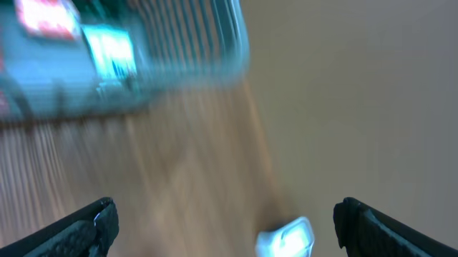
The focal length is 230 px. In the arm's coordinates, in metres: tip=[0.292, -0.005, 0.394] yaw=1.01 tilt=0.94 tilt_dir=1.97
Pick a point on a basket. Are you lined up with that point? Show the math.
Basket: at (188, 36)
Spot straight below the gripper: (83, 194)
Gap right in the picture ~ 0.090 m
Gap up in the picture ~ 0.262 m
Picture right, in the arm's axes = (cos(yaw), sin(yaw)) = (cos(1.01), sin(1.01)) = (0.532, 0.847)
Picture up, in the arm's axes = (-sin(yaw), cos(yaw)) = (-0.847, 0.532)
Move = gap right * picture right + gap up * picture up = 0.090 * (0.532, 0.847) + 0.262 * (-0.847, 0.532) = (-0.174, 0.216) m
New position = tip + move = (0.292, -0.005) + (-0.174, 0.216) = (0.118, 0.211) m
Distance to move = sqrt((-0.174)**2 + 0.216**2) = 0.277 m
Lined up (within 0.02 m)? 0.277 >= 0.02, so no
